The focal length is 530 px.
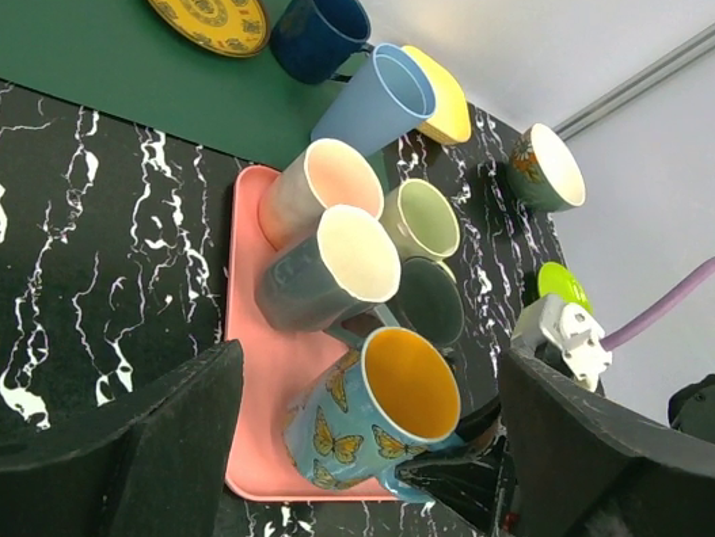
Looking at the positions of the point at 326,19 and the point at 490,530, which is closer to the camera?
the point at 490,530

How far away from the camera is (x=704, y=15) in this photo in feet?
2.69

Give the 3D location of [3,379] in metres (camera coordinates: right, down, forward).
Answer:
(-0.218, 0.068, 0.329)

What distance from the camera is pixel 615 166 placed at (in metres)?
0.94

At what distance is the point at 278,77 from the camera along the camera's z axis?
61.0 centimetres

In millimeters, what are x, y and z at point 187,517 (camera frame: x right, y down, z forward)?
(-34, 50, 104)

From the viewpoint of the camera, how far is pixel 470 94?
92.5 cm

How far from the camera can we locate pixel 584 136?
3.280 ft

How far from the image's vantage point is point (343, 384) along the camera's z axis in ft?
1.13

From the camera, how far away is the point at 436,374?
15.06 inches

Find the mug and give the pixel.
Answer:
[376,410]

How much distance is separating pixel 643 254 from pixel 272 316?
69.6 cm

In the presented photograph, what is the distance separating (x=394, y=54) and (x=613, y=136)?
59.2cm

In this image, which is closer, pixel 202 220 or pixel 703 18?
pixel 202 220

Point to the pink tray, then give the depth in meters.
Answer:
(253, 217), 0.500 meters

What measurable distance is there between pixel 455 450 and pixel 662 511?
30.3 cm

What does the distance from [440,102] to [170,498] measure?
2.553 feet

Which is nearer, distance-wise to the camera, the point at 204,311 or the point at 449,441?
the point at 449,441

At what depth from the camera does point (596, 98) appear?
972 millimetres
